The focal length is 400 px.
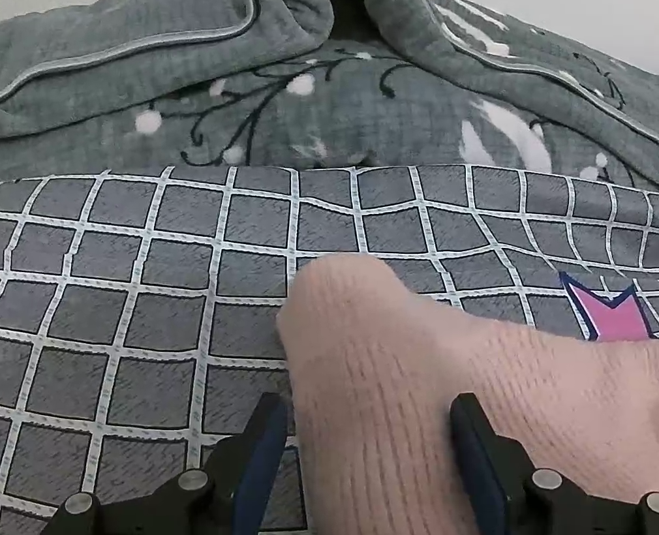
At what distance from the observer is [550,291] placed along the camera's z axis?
8.58 inches

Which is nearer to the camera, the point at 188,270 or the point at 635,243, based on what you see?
the point at 188,270

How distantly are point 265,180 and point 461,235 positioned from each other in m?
0.13

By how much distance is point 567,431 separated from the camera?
108mm

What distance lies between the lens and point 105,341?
0.16 m

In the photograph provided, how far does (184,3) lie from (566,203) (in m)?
0.35

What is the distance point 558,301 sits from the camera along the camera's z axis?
214 mm

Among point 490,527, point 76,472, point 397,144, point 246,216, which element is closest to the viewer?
point 490,527

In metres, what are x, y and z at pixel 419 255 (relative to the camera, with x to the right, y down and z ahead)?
(0.054, -0.008, 0.237)

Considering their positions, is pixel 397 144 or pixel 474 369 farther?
pixel 397 144

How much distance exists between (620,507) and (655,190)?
0.35 m

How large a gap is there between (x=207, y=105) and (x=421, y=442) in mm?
253

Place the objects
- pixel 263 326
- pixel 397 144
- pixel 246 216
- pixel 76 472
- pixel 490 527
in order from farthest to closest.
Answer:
pixel 397 144
pixel 246 216
pixel 263 326
pixel 76 472
pixel 490 527

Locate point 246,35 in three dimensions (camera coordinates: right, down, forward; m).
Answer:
(-0.063, -0.169, 0.253)

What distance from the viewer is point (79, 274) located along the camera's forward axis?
0.600ft

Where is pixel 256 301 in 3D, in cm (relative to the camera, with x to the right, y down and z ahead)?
(-3.6, 1.6, 19.6)

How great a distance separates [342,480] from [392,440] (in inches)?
0.70

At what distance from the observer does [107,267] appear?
7.48 inches

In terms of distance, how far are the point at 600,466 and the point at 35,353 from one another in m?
0.23

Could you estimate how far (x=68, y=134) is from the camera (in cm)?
23.2

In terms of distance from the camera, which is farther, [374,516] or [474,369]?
[474,369]

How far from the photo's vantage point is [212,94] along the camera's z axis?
259mm

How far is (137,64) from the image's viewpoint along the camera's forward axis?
239 mm
